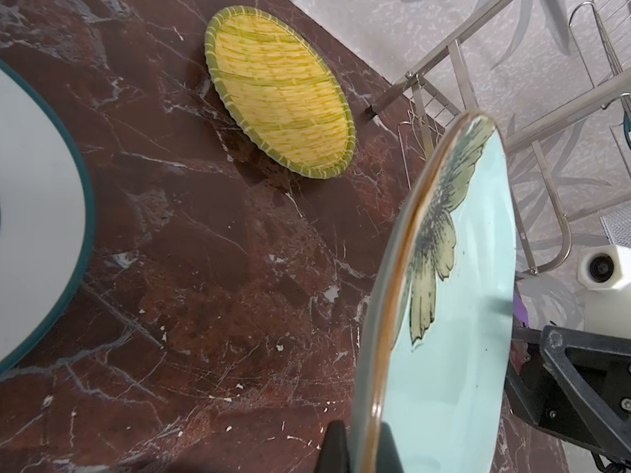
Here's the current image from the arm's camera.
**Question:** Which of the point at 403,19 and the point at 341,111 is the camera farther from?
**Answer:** Looks like the point at 403,19.

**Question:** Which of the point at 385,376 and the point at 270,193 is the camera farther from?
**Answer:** Looks like the point at 270,193.

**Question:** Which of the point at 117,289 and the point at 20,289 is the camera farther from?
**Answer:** Looks like the point at 117,289.

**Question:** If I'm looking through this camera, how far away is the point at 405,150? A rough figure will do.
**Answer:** Maybe 54cm.

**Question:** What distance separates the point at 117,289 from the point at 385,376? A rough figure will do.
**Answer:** 20cm or so.

